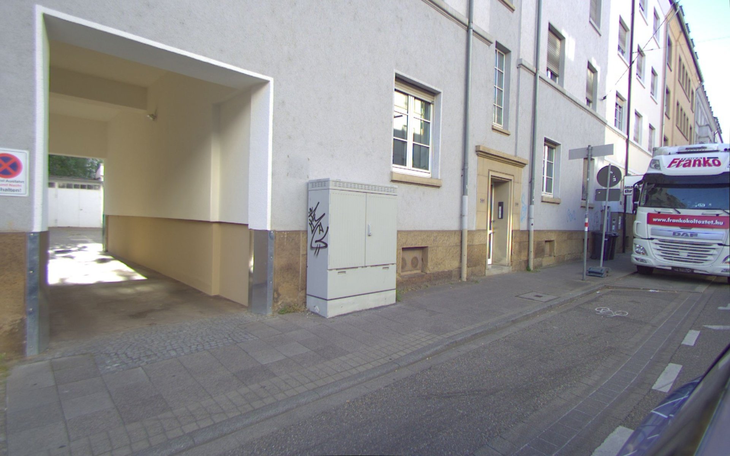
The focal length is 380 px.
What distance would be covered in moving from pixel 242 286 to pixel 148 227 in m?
3.74

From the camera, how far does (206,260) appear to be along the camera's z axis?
6510 mm

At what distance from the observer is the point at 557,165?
41.0 feet

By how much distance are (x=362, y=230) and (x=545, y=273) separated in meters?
6.46

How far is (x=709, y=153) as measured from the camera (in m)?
9.97

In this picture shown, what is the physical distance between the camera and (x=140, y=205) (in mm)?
9386

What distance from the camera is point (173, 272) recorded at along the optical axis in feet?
25.5

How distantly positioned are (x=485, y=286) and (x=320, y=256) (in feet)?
12.8

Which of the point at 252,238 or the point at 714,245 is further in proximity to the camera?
the point at 714,245

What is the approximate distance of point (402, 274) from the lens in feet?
23.5

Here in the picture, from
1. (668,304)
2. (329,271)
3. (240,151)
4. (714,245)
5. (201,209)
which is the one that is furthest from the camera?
(714,245)

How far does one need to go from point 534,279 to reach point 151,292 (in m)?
7.87

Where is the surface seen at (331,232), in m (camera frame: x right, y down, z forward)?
(-0.39, 0.12, 5.13)

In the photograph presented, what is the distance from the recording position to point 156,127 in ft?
27.6

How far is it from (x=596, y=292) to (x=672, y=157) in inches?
218

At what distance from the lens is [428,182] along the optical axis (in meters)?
7.41

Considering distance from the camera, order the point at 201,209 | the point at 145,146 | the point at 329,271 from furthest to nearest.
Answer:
the point at 145,146 → the point at 201,209 → the point at 329,271

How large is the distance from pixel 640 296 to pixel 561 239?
502cm

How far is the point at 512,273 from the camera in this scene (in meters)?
9.45

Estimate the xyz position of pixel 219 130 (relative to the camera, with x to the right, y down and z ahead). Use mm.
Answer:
(-2331, -1489, 6240)

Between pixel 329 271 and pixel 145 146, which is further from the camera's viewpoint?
pixel 145 146

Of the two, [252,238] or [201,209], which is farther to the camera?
[201,209]

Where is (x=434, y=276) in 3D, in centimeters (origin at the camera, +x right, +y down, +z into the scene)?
(152, 104, 769)
